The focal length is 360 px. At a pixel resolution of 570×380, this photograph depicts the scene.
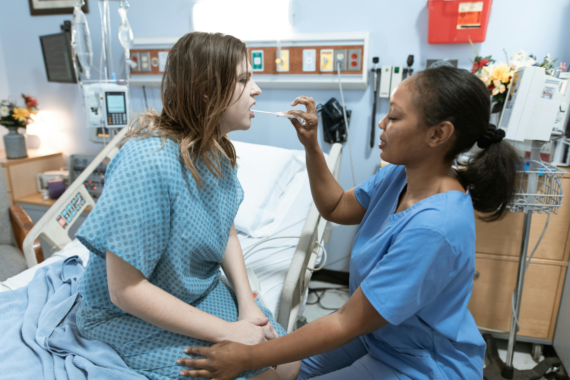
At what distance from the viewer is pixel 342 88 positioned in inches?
86.5

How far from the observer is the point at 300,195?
2014mm

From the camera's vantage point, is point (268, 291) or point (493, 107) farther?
point (493, 107)

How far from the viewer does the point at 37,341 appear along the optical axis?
2.88 ft

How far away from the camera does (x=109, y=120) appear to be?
2.20 m

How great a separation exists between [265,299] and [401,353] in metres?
0.51

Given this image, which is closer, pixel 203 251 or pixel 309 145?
pixel 203 251

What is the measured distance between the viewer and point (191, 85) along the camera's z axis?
90cm

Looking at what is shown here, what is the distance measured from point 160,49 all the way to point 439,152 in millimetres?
2050

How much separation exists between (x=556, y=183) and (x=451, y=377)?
1138mm

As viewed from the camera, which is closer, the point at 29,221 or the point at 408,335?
the point at 408,335

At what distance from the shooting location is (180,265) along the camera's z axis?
901mm

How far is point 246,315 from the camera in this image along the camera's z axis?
3.41 ft

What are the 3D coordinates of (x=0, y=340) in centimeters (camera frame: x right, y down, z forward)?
(-68, 36, 87)

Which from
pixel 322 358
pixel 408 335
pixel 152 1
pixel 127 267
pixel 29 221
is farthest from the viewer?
pixel 152 1

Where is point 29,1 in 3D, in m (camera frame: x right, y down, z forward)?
(-1.85, -1.37, 2.63)

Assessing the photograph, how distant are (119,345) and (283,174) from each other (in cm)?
131

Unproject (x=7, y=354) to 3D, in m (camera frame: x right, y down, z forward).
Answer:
(-0.63, 0.37, 0.83)

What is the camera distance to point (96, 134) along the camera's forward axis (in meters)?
2.46

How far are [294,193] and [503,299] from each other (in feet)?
4.02

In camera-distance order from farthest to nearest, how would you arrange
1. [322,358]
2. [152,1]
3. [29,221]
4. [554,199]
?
1. [152,1]
2. [29,221]
3. [554,199]
4. [322,358]

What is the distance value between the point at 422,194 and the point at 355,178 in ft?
4.58

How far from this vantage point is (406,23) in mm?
2014
